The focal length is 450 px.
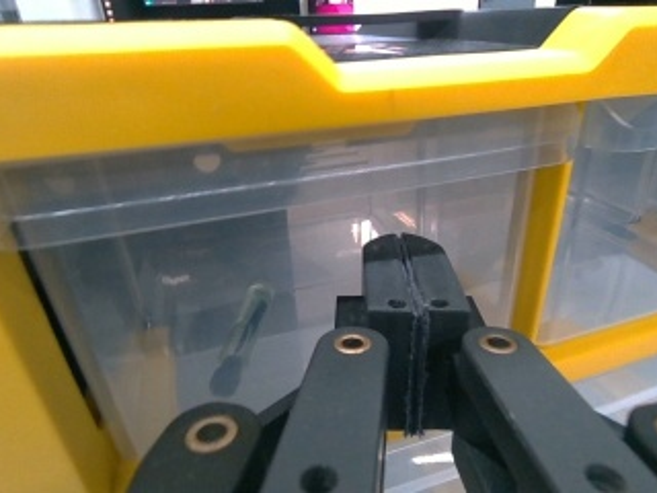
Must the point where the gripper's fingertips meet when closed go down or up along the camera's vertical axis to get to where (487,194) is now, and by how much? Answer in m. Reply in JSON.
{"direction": "up", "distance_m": 0.020}

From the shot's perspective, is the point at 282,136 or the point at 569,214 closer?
the point at 282,136

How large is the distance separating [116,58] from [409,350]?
0.067m

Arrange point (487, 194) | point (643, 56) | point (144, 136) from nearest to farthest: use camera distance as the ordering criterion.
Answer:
1. point (144, 136)
2. point (643, 56)
3. point (487, 194)

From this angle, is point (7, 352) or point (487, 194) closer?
point (7, 352)

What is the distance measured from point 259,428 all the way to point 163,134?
0.150 ft

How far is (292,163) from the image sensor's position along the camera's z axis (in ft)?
0.269

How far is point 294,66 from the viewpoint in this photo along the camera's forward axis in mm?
71

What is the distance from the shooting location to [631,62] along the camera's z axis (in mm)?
89

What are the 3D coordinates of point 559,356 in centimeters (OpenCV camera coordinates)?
(7.6, 3.6, 14.1)

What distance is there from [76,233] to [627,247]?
0.147 m

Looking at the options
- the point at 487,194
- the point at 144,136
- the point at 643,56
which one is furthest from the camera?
the point at 487,194

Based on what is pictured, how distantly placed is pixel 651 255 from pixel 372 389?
127 millimetres

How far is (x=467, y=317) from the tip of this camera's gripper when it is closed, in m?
0.034

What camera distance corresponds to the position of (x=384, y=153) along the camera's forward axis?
3.39 inches

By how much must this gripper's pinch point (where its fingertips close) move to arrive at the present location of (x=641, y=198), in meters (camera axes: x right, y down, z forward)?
(0.076, -0.021, 0.014)

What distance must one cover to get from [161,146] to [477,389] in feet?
0.203

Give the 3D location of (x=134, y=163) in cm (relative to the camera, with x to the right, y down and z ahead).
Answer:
(-3.2, -1.4, 7.5)

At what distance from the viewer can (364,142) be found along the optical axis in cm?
8.4

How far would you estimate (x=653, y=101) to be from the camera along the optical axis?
98mm

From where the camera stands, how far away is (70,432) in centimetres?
9.3

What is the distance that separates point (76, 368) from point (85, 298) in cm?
3.4

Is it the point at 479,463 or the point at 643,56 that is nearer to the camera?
the point at 479,463

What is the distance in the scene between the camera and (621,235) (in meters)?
0.130

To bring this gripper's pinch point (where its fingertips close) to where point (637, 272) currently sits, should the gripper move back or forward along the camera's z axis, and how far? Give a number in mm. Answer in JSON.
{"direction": "forward", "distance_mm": 29}

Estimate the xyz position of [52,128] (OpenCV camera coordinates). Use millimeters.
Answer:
(-40, -17, 65)

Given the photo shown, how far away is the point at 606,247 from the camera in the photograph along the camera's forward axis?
131mm
